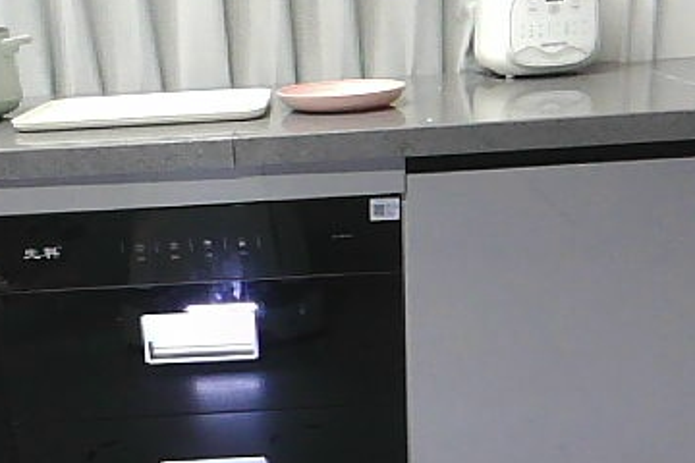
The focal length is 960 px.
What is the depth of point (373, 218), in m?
1.32
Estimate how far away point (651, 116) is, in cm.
124.7
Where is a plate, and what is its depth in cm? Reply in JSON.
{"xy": [358, 95], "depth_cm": 138.6}
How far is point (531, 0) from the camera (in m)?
1.60
